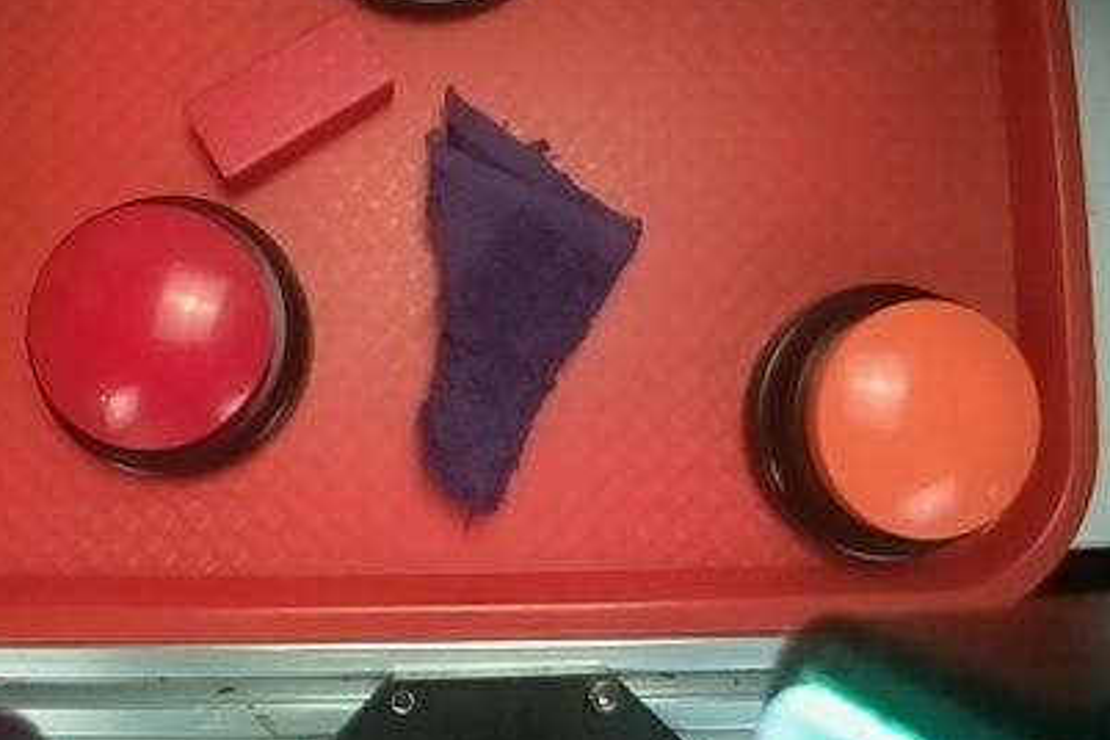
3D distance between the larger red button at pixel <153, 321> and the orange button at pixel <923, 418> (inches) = 8.6
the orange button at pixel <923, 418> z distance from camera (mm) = 255
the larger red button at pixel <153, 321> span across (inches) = 2.9
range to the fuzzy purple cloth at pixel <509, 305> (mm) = 276
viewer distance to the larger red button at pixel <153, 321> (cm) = 25.2
